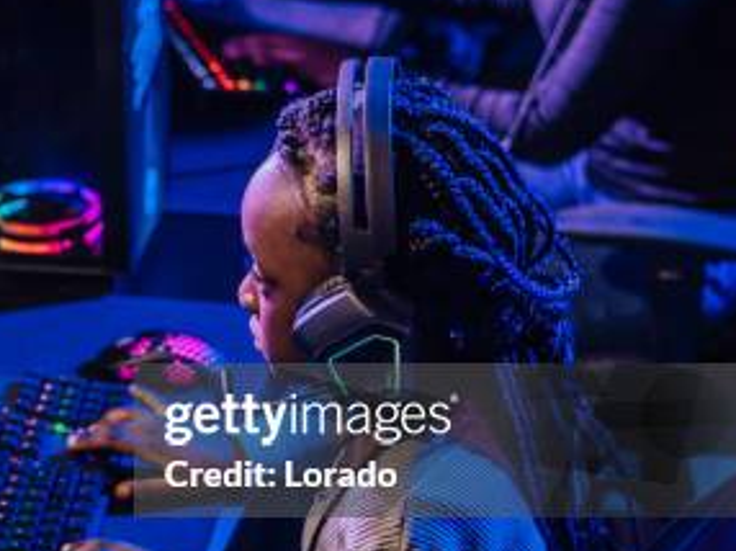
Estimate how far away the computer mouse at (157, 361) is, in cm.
153.3
